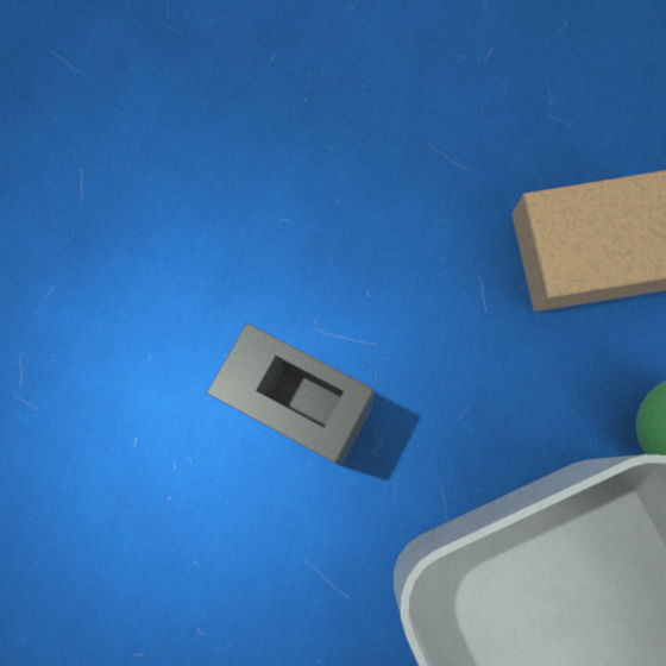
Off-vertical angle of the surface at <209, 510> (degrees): 90°
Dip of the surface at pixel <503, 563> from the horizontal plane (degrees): 0°
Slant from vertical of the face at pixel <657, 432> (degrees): 25°
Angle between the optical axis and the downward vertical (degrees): 13°
